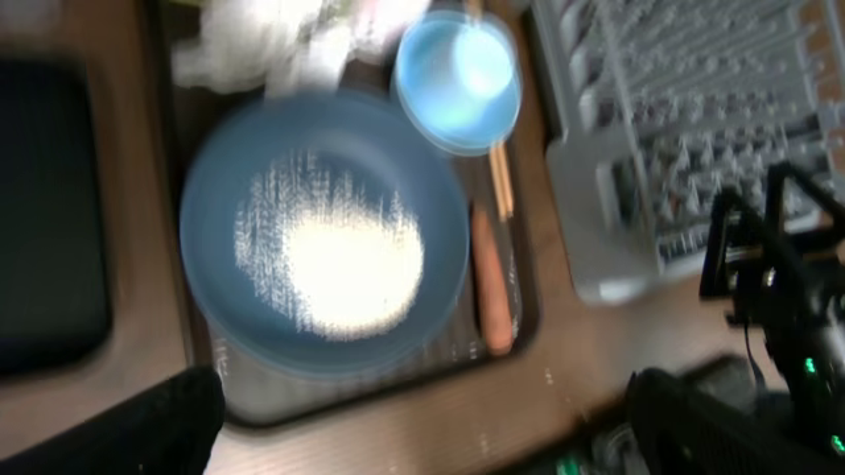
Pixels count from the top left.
<question>Could you tell me the side and height adjustment to line the gripper up with the black tray at [271, 397] (centimeters)?</question>
<answer>Left: 11.1 centimetres, then down: 16.7 centimetres.</answer>
<question>Tell me if the dark-blue bowl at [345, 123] is further right than the fingers. Answer yes or no.</question>
<answer>No.</answer>
<question>In the eye-in-hand camera, how far vertically is the dark-blue bowl from the gripper's approach line (centimeters)?</question>
<answer>Up: 0.7 centimetres.</answer>
<question>Question for the scene: gripper goes 61 centimetres ahead in its facing direction — is the dark-blue bowl still beyond it? Answer yes or no.</question>
<answer>No.</answer>
